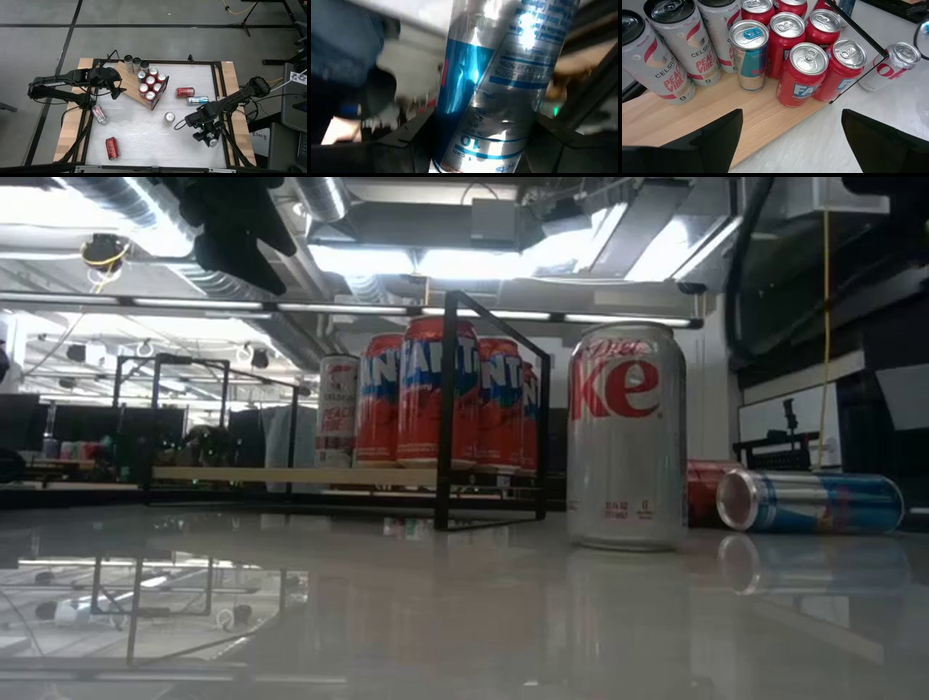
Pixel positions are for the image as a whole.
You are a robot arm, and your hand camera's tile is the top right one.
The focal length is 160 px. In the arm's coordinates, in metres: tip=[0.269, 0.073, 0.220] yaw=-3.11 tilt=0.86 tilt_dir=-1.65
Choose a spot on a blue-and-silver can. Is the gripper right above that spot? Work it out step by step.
Blue-and-silver can: at (749, 54)
Spot straight below the gripper: (768, 152)
Gap right in the image ≈ -0.039 m
Gap up in the image ≈ 0.100 m
Image right, in the arm's axes = (cos(yaw), sin(yaw)) = (cos(-3.11), sin(-3.11)) = (-1.000, -0.032)
Image up, in the arm's axes = (-sin(yaw), cos(yaw)) = (0.032, -1.000)
Move = gap right × image right + gap up × image up = -0.039 × (-1.000, -0.032) + 0.100 × (0.032, -1.000) = (0.042, -0.099) m
Target = tip + move = (0.269, 0.073) + (0.042, -0.099) = (0.311, -0.026) m
Distance to move = √(0.042² + (-0.099)²) = 0.108 m
Lined up (within 0.02 m)? 0.108 ≥ 0.02, so no
